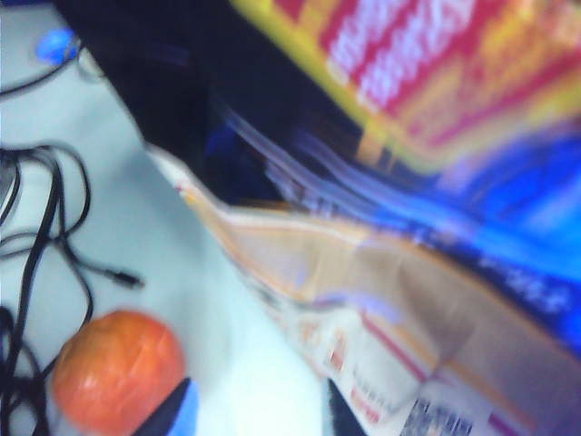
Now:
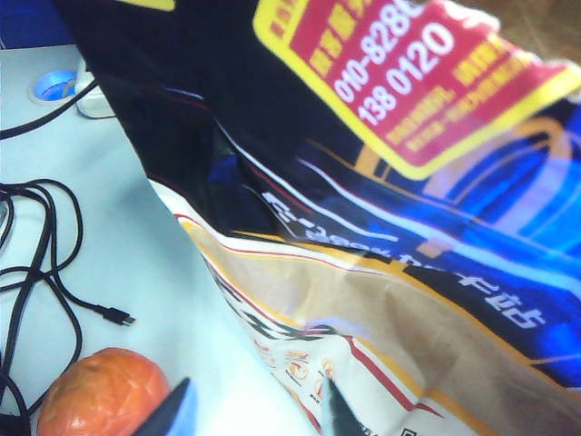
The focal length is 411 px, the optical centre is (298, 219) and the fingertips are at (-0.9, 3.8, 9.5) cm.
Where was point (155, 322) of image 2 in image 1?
[166, 287]
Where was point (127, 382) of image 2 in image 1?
[138, 344]
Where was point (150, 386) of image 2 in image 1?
[161, 349]
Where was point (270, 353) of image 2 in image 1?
[283, 319]
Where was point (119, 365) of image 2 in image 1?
[130, 328]
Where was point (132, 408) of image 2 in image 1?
[143, 369]
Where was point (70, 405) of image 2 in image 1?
[82, 366]
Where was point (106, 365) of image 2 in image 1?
[117, 328]
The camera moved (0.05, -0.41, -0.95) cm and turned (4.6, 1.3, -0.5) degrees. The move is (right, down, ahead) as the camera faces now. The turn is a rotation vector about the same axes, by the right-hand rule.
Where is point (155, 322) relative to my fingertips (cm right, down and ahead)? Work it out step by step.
Match in image 1: (166, 287)
Lens distortion: small
Without the rotation = (166, 287) rotated by (-4.6, -1.3, 0.5) degrees = (153, 321)
Shift in x = 153 − 155 = -2 px, too small to triangulate
Depth ≈ 33.3 cm
Right of the camera = (x − centre x) × depth ÷ focal length = (155 − 298) × 33.3 ÷ 411 = -11.6 cm
Down from the camera = (y − centre y) × depth ÷ focal length = (322 − 219) × 33.3 ÷ 411 = 8.3 cm
From the fingertips = (right, down, depth) − fingertips = (-11.6, 8.3, 33.3) − (-0.9, 3.8, 9.5) = (-10.7, 4.5, 23.8) cm
If I closed now, would that point be between the fingertips? no
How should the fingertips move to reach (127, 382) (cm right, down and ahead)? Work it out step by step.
Match in image 1: (138, 344)
Lens distortion: small
Without the rotation = (138, 344) rotated by (-4.6, -1.3, 0.5) degrees = (121, 381)
Shift in x = 121 − 127 = -6 px, too small to triangulate
Depth ≈ 24.3 cm
Right of the camera = (x − centre x) × depth ÷ focal length = (127 − 298) × 24.3 ÷ 411 = -10.1 cm
Down from the camera = (y − centre y) × depth ÷ focal length = (382 − 219) × 24.3 ÷ 411 = 9.6 cm
From the fingertips = (right, down, depth) − fingertips = (-10.1, 9.6, 24.3) − (-0.9, 3.8, 9.5) = (-9.2, 5.8, 14.8) cm
If I closed now, would that point be between the fingertips? no
